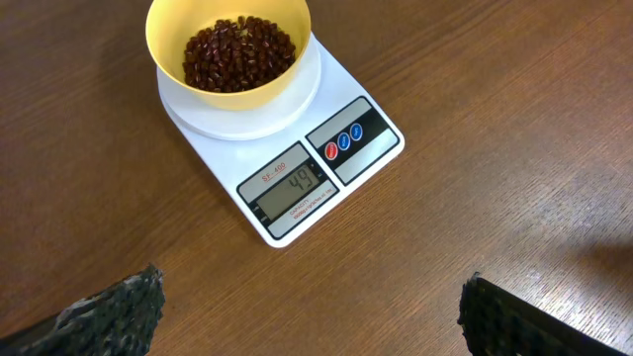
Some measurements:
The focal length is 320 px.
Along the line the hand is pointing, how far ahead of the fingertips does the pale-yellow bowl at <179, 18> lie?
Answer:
That'd be 0.215 m.
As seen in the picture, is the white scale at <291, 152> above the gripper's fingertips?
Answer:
Yes.
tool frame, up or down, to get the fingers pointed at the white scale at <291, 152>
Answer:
Go down.
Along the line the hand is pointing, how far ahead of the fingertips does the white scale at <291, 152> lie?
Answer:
That'd be 0.185 m.
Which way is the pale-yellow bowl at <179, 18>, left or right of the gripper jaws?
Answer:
My answer: left.
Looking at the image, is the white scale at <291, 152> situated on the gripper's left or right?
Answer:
Hmm, left.
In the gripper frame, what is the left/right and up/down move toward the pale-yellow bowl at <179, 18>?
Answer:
Shift 0.110 m left and 0.075 m up.
